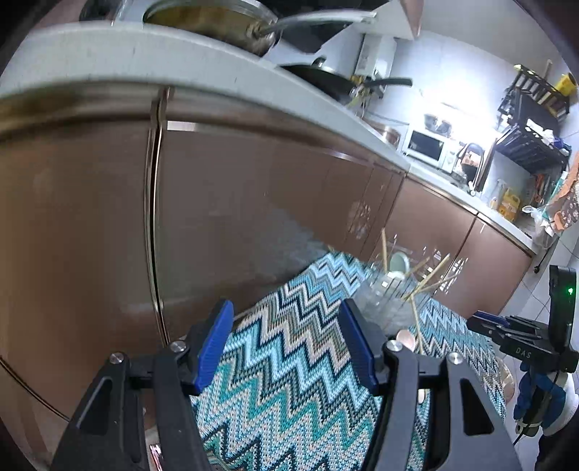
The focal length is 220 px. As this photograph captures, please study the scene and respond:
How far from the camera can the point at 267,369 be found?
262 millimetres

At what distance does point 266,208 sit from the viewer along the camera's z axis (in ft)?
0.995

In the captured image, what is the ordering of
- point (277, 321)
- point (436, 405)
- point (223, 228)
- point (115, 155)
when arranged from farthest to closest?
point (277, 321), point (223, 228), point (115, 155), point (436, 405)

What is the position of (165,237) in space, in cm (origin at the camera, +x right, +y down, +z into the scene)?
(-12.2, -0.7, 19.9)

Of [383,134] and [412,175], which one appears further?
[383,134]

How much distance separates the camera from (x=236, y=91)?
168 mm

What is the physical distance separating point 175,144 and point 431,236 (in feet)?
3.948

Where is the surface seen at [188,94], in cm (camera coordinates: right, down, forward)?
(-8.1, -12.4, 14.0)

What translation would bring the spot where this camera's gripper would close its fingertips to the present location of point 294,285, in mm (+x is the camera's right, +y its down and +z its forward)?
(16, 48, 308)

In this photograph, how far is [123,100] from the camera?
0.336 ft

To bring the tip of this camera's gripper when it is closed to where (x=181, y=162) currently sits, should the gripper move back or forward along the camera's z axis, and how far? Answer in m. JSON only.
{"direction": "forward", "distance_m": 0.043}

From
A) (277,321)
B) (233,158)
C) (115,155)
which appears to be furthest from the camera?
(277,321)

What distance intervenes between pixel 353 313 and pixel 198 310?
0.261m

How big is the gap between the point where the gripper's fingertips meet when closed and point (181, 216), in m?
0.142

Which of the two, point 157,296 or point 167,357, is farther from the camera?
point 157,296

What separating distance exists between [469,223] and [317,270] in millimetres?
935

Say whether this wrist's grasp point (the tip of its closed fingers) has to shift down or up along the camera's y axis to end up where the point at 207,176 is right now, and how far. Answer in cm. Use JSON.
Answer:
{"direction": "up", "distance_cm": 10.2}

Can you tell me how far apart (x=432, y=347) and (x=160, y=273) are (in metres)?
0.509

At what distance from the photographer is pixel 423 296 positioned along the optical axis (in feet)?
1.077

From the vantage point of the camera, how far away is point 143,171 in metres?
0.150

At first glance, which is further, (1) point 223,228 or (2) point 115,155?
(1) point 223,228

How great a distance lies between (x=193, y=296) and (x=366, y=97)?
183.0cm

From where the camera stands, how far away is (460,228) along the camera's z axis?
88.2 centimetres

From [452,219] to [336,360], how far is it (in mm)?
1028

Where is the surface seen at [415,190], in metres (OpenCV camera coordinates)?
(0.676, -0.281, 1.003)

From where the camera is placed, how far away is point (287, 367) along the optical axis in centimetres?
27.2

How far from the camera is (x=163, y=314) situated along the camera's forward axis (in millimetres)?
244
